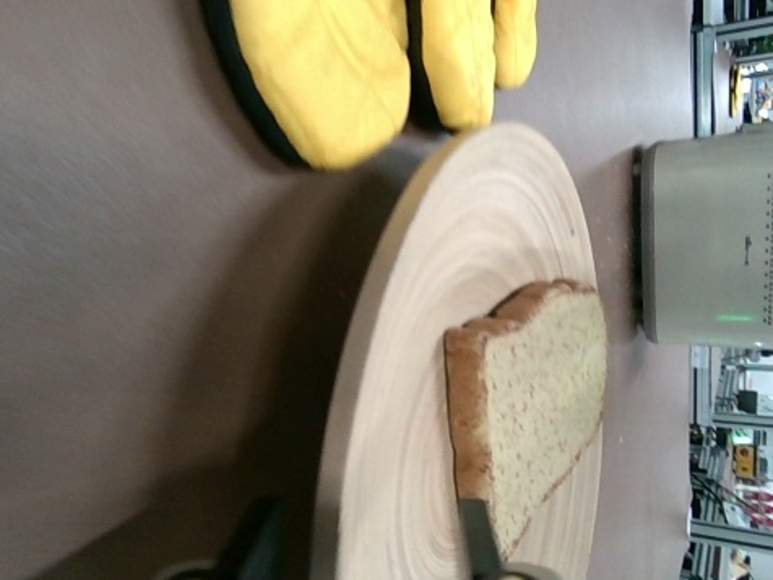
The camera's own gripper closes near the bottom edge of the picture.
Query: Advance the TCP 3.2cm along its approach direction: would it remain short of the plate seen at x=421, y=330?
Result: Yes.
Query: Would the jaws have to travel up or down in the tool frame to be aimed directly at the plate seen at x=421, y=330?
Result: It's up in the gripper's frame.
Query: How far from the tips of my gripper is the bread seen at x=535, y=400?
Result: About 16.1cm.
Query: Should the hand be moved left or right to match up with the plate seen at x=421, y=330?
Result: Going by the photo, right.
